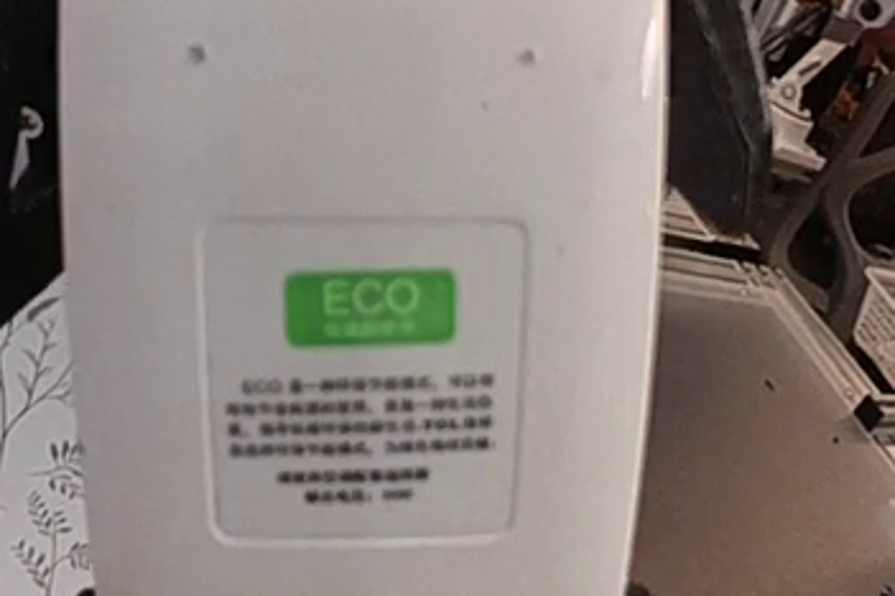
1. From the image, estimate how long the green label really is. I need it in metres. Tell me briefly.
around 0.015 m
